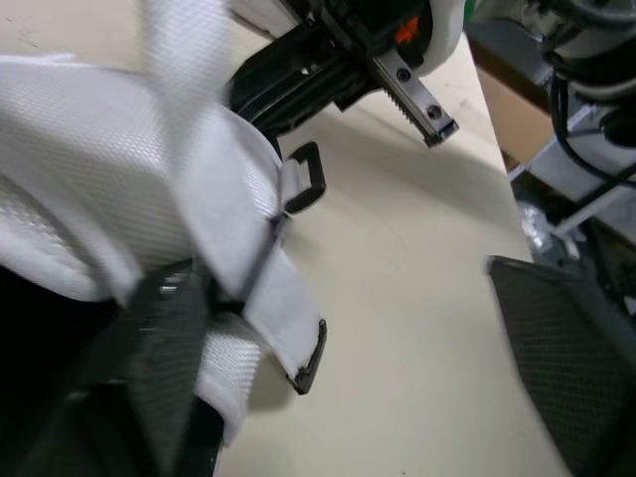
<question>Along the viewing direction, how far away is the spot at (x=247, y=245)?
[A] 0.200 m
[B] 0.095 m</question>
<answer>[B]</answer>
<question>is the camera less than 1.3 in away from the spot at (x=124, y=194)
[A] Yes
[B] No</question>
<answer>[B]</answer>
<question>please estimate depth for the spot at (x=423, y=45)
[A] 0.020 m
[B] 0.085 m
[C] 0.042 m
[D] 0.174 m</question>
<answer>[D]</answer>
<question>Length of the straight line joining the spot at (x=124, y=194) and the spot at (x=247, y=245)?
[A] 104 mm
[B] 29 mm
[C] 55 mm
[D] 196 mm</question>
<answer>[B]</answer>
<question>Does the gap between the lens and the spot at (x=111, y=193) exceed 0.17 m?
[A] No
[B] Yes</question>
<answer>[A]</answer>
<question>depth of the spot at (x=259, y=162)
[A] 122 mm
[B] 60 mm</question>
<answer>[A]</answer>
